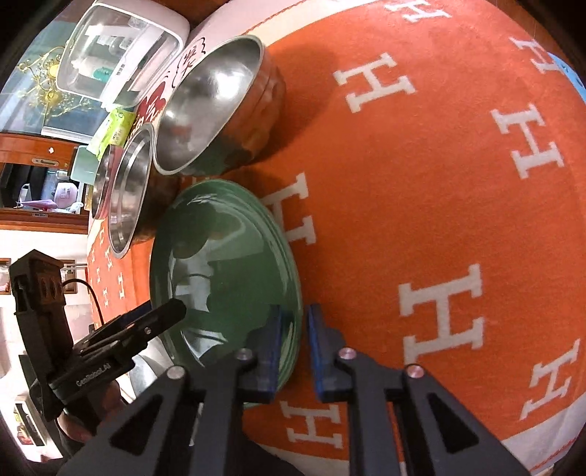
Depth-wise, the spot at (x=159, y=231) exceeds the spot at (x=260, y=410) by 3.7 centimeters.
In this image, the depth of the spot at (x=232, y=257) is roughly 15.3 centimeters.
Measured in 3D, the distance from the spot at (x=232, y=257) to the spot at (x=270, y=172) is 6.4 centimeters.
The depth of the spot at (x=195, y=401) is 6.2 centimeters.
